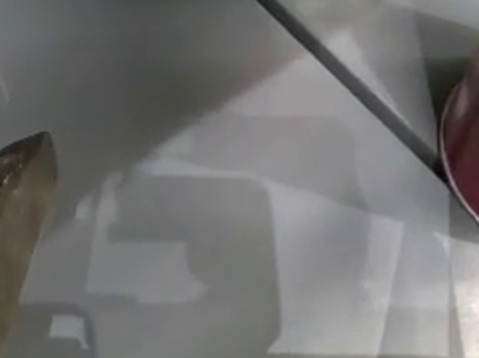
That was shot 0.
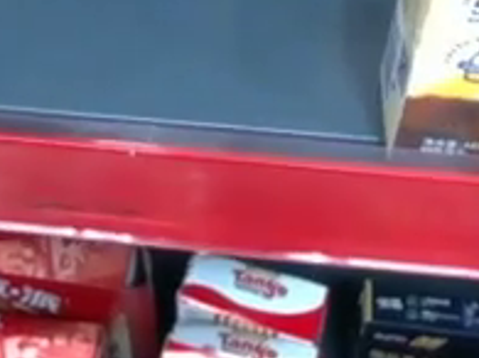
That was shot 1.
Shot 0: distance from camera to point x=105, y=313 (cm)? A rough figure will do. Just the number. 16
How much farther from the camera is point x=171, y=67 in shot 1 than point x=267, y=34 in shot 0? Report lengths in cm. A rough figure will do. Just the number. 11
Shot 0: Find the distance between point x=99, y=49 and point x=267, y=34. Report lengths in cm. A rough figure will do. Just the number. 5
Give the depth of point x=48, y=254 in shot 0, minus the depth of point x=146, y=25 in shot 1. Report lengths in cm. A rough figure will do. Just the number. -16
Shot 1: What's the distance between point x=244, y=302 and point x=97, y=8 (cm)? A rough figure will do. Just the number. 29
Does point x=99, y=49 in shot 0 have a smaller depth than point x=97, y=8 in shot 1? Yes
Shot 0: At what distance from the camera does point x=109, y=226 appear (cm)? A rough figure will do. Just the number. 17
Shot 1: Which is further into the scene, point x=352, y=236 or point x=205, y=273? point x=205, y=273
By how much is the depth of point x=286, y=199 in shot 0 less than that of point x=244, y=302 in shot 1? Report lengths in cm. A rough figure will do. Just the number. 39
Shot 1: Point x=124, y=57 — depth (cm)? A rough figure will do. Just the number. 31
